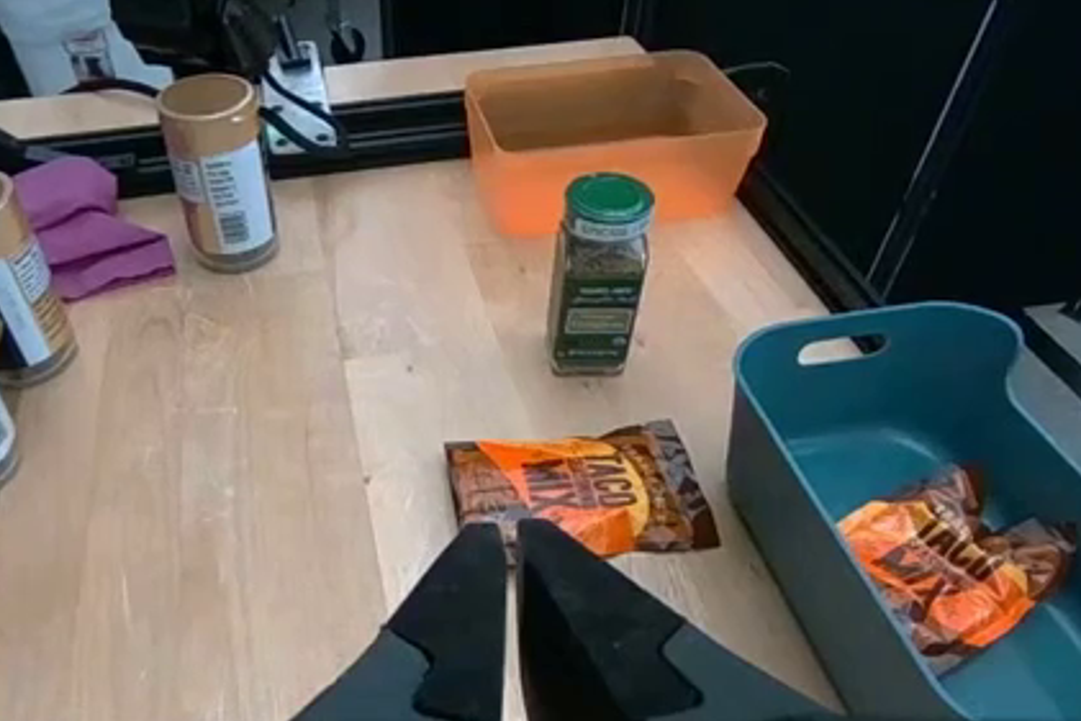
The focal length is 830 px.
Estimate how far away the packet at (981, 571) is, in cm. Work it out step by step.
True span ≈ 7.0 cm
Opposite edges: (921, 485), (1016, 622)
Span in pixels = √((1016 - 921)² + (622 - 485)²) = 167 px
Distance = focal length × true span / span in pixels = 830 × 7.0 / 167 = 34.8 cm
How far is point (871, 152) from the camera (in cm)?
143.1
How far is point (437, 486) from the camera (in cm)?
42.4
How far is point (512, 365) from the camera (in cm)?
48.5
